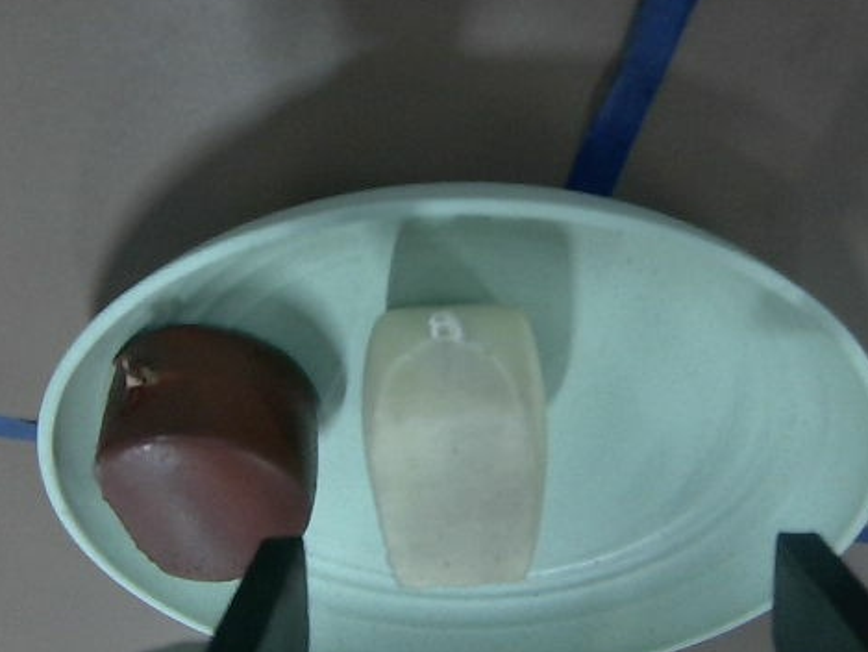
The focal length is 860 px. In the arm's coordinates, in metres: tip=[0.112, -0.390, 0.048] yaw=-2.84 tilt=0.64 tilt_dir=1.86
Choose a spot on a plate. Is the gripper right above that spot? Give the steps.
Plate: at (717, 412)
Going straight down, the gripper lands at: (531, 492)
Offset right in the image ≈ 0.050 m
Offset up in the image ≈ -0.025 m, after correcting for the viewing angle (in raw pixels, the point is above the landing spot)
Image right, in the arm's axes = (cos(yaw), sin(yaw)) = (cos(-2.84), sin(-2.84)) = (-0.955, -0.297)
Image up, in the arm's axes = (-sin(yaw), cos(yaw)) = (0.297, -0.955)
Move = offset right × image right + offset up × image up = 0.050 × (-0.955, -0.297) + (-0.025) × (0.297, -0.955) = (-0.055, 0.009) m
New position = tip + move = (0.112, -0.390) + (-0.055, 0.009) = (0.057, -0.381) m
Distance to move = √((-0.055)² + 0.009²) = 0.056 m
Lined up (within 0.02 m)? 0.056 ≥ 0.02, so no
